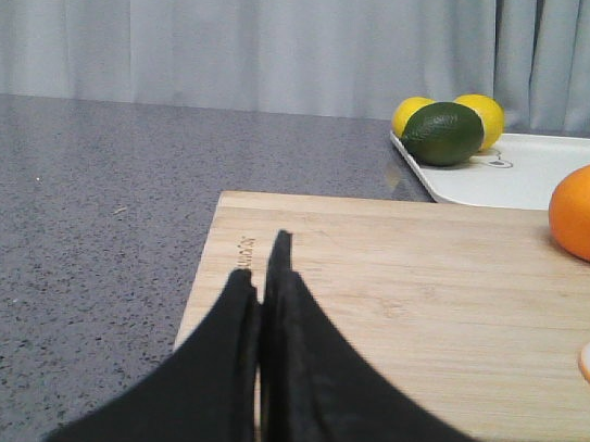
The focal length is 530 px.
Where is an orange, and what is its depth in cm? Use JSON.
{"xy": [585, 200], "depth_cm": 32.9}
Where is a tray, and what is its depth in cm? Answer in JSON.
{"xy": [516, 174], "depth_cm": 55.3}
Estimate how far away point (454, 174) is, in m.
0.541
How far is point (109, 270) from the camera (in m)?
0.327
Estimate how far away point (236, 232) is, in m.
0.349
